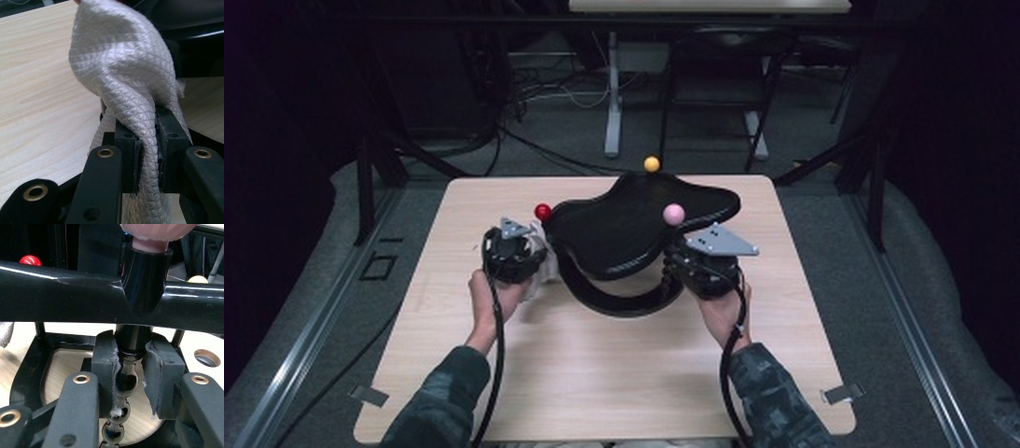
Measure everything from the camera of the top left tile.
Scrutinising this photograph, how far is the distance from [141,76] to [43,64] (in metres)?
0.204

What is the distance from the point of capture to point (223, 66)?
3.69 inches

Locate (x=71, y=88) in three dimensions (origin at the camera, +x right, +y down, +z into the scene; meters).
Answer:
(-0.047, -0.028, 0.237)

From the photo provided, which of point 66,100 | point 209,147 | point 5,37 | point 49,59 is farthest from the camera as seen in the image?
point 5,37

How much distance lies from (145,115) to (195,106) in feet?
0.485

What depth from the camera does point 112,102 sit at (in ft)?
0.288

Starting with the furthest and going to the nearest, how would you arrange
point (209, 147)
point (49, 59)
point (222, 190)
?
point (49, 59) > point (209, 147) > point (222, 190)

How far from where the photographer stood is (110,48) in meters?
0.088

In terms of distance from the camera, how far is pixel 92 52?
0.091 metres

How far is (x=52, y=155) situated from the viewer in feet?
0.635

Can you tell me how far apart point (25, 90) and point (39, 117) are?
43mm

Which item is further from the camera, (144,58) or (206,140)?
(206,140)

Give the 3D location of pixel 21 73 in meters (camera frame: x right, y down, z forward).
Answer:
(-0.111, -0.048, 0.254)

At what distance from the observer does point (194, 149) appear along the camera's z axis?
0.072 meters

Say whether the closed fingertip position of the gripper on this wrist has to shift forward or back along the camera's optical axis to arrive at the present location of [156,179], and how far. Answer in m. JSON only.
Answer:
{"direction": "back", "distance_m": 0.031}

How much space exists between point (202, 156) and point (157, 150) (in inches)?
0.76

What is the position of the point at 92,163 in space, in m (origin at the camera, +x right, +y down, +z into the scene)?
(-0.006, 0.017, 0.066)

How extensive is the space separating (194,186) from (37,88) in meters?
0.217

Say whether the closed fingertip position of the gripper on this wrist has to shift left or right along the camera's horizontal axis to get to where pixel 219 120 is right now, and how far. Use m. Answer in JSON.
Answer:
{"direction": "right", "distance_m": 0.094}

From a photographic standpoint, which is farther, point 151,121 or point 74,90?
point 74,90

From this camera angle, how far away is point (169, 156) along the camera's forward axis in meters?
0.077

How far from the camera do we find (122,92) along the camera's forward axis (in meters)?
0.086

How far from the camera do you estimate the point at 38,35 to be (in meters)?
0.293

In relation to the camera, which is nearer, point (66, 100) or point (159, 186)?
point (159, 186)

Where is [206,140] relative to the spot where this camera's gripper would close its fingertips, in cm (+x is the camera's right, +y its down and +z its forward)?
(7.2, 2.0, 7.4)

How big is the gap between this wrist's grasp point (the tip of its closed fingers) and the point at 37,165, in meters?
0.123

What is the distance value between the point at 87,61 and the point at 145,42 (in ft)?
0.090
